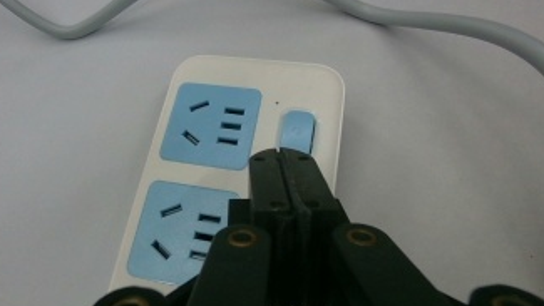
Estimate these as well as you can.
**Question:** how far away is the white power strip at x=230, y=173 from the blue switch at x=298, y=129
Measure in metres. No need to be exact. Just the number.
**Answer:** 0.03

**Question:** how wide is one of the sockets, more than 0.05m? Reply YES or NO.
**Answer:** NO

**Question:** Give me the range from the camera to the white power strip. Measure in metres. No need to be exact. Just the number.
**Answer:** 0.13

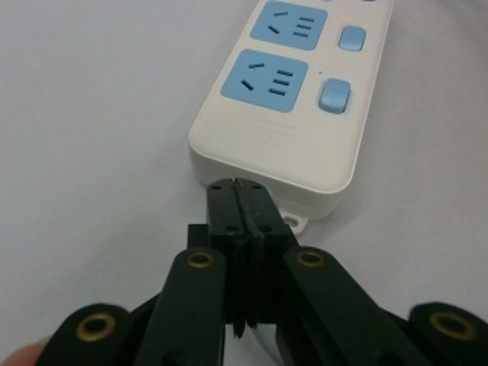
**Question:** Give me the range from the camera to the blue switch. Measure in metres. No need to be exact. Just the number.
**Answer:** 0.15

